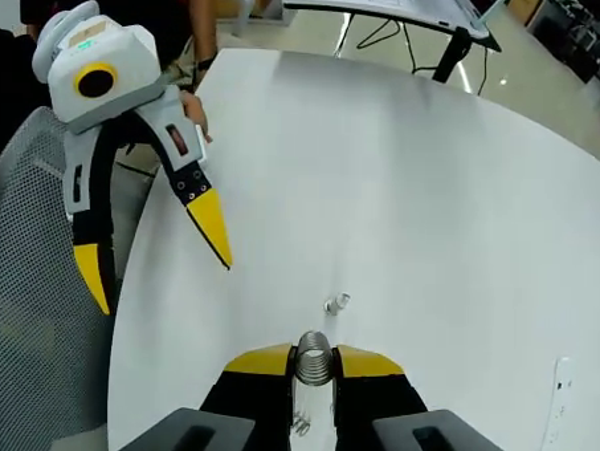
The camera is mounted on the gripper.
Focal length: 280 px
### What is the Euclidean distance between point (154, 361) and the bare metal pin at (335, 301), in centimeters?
19.4 centimeters

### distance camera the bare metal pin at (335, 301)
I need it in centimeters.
21.2 centimeters

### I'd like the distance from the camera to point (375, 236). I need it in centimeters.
29.2 centimeters

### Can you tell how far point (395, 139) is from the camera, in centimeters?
34.3 centimeters

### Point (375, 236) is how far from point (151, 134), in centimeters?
23.4 centimeters

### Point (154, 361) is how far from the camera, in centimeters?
23.3 centimeters

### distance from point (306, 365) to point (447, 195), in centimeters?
29.3 centimeters

